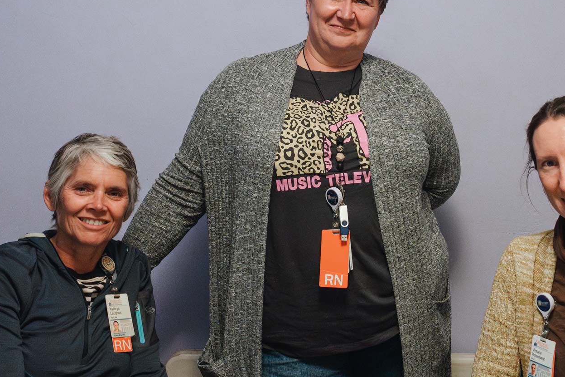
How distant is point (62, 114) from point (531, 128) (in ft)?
5.36

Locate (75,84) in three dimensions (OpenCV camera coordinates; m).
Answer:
(-0.73, -0.37, 2.43)

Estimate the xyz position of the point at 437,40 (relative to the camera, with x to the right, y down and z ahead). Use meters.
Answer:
(0.56, -0.53, 2.36)

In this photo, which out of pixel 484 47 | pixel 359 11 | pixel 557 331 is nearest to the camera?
pixel 557 331

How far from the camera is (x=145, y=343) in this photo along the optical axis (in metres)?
1.80

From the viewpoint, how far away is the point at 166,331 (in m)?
2.51

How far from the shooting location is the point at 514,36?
2341mm

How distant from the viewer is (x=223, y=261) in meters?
1.93

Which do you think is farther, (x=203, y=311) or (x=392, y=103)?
(x=203, y=311)

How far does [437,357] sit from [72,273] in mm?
1037

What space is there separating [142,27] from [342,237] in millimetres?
1154

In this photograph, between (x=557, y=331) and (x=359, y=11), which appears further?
(x=359, y=11)

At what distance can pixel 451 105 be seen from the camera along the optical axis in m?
2.38

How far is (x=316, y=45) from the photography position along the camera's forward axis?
191 cm

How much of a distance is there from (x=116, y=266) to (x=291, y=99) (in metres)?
0.65

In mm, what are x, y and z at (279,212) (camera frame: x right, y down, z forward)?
(-7, 66, 1811)

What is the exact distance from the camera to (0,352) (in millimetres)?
1591

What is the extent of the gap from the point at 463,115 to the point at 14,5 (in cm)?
164

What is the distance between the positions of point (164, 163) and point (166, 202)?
498mm

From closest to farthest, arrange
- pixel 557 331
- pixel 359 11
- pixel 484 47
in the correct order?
pixel 557 331 → pixel 359 11 → pixel 484 47

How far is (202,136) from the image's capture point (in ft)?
6.32

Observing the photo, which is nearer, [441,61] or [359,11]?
[359,11]

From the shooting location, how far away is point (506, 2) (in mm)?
2334
